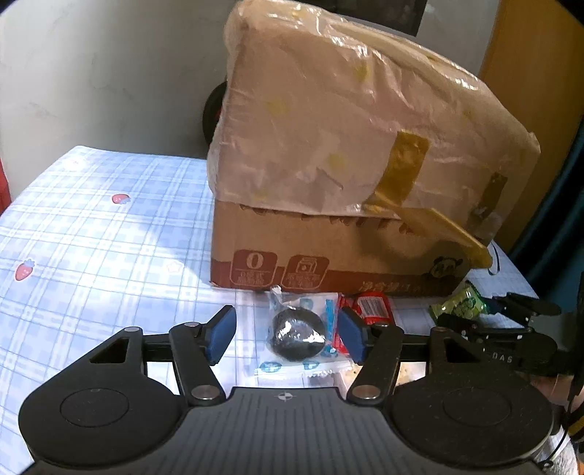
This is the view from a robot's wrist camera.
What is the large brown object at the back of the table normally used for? Storing or shipping goods
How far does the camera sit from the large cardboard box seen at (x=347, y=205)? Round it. 7 in or so.
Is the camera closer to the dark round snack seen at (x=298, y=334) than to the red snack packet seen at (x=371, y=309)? yes
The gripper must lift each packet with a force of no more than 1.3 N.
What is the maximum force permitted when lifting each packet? 1.3 N
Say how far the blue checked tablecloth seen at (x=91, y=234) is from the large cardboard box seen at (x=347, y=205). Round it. Approximately 11 in.
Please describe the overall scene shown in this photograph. A table covered with a blue and white checked cloth holds a large brown cardboard container and several small packets, one of which contains a dark, round item. Black gripper parts are visible along the lower edge, and another black mechanical device is present at the right.
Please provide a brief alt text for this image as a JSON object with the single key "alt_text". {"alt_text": "Small packets in front of a cardboard box on a checked tablecloth, seen from a robotic gripper"}
